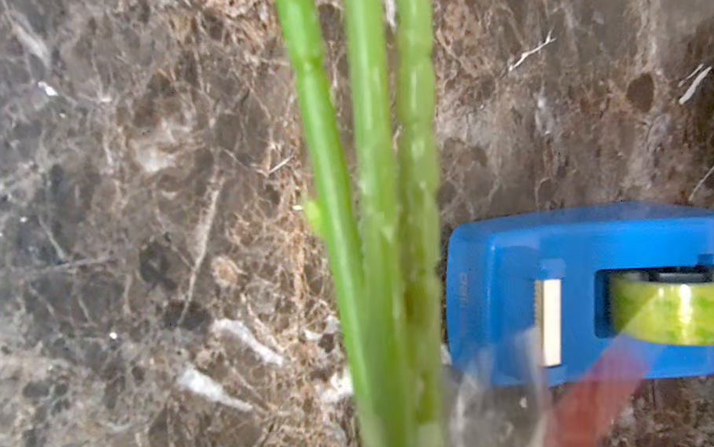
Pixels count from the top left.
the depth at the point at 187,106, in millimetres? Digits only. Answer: 157
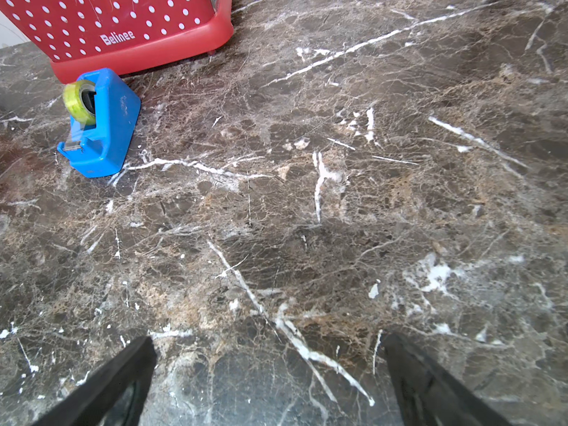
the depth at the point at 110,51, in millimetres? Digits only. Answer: 302
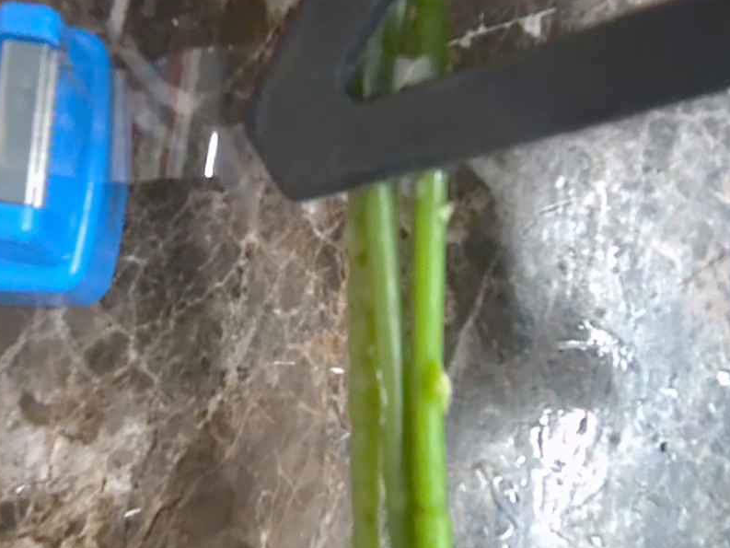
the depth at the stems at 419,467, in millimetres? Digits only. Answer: 96
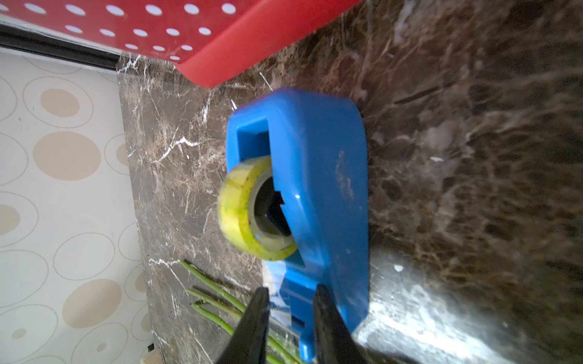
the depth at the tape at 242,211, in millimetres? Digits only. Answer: 79
